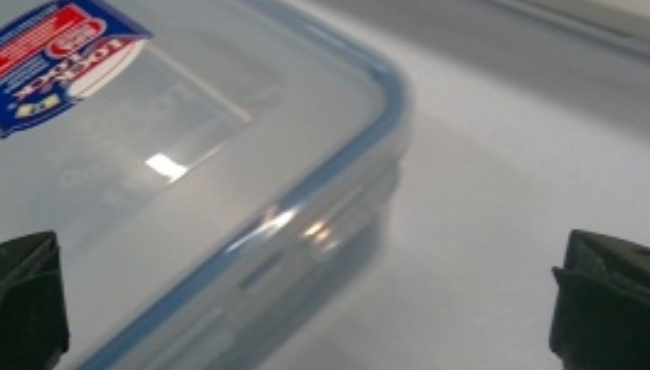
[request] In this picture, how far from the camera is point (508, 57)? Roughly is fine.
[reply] 24 centimetres
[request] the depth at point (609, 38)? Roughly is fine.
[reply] 23 centimetres
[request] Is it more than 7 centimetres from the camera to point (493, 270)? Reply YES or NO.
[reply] YES
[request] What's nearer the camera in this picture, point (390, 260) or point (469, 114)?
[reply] Point (390, 260)
